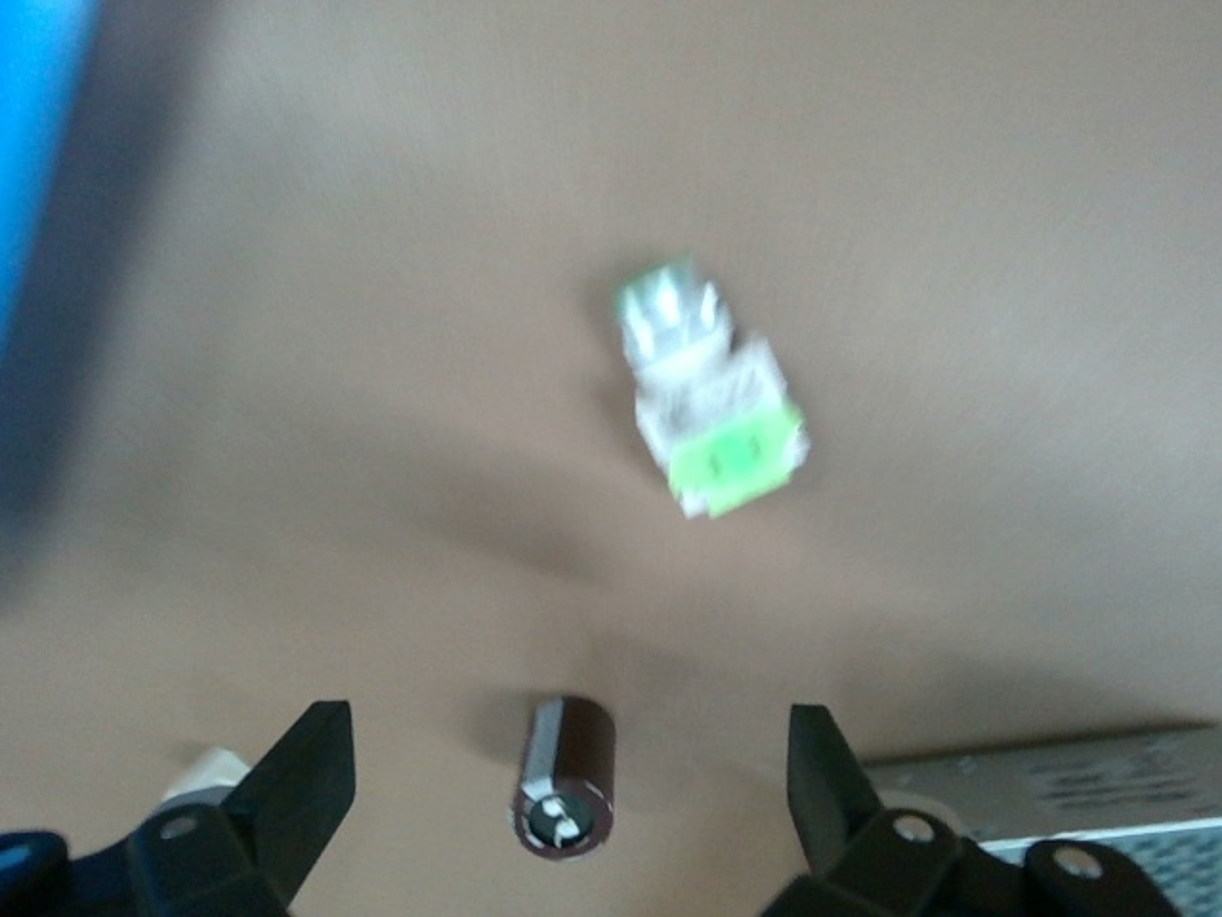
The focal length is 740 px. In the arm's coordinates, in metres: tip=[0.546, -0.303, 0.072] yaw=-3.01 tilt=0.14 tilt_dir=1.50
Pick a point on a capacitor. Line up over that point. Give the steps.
Capacitor: pixel (569, 805)
Spot straight below the gripper: (591, 610)
Gap right in the picture ≈ -0.006 m
Gap up in the picture ≈ -0.042 m
Picture right, in the arm's axes = (cos(yaw), sin(yaw)) = (cos(-3.01), sin(-3.01)) = (-0.991, -0.131)
Picture up, in the arm's axes = (-sin(yaw), cos(yaw)) = (0.131, -0.991)
Move = gap right * picture right + gap up * picture up = -0.006 * (-0.991, -0.131) + (-0.042) * (0.131, -0.991) = (0.000, 0.042) m
Target = tip + move = (0.546, -0.303) + (0.000, 0.042) = (0.546, -0.261) m
Length of the move = sqrt(0.000^2 + 0.042^2) = 0.042 m
Lined up before moving (within 0.02 m)? 0.042 >= 0.02, so no
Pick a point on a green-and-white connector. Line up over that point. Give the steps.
Green-and-white connector: pixel (715, 415)
Spot straight below the gripper: (591, 610)
Gap right in the picture ≈ 0.035 m
Gap up in the picture ≈ 0.067 m
Picture right, in the arm's axes = (cos(yaw), sin(yaw)) = (cos(-3.01), sin(-3.01)) = (-0.991, -0.131)
Picture up, in the arm's axes = (-sin(yaw), cos(yaw)) = (0.131, -0.991)
Move = gap right * picture right + gap up * picture up = 0.035 * (-0.991, -0.131) + 0.067 * (0.131, -0.991) = (-0.026, -0.071) m
Target = tip + move = (0.546, -0.303) + (-0.026, -0.071) = (0.520, -0.374) m
Length of the move = sqrt((-0.026)^2 + (-0.071)^2) = 0.076 m
Lined up before moving (within 0.02 m)? 0.076 >= 0.02, so no
